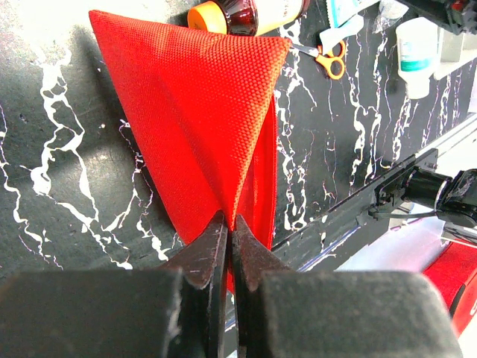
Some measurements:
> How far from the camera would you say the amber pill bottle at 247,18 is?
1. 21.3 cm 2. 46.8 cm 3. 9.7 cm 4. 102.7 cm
1
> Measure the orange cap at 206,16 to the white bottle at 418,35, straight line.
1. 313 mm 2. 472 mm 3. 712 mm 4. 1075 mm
1
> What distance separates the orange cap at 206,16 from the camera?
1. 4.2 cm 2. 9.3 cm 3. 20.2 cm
3
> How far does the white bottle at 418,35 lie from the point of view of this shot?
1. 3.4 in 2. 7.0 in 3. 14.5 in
3
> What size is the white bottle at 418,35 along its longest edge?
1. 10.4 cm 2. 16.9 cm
1
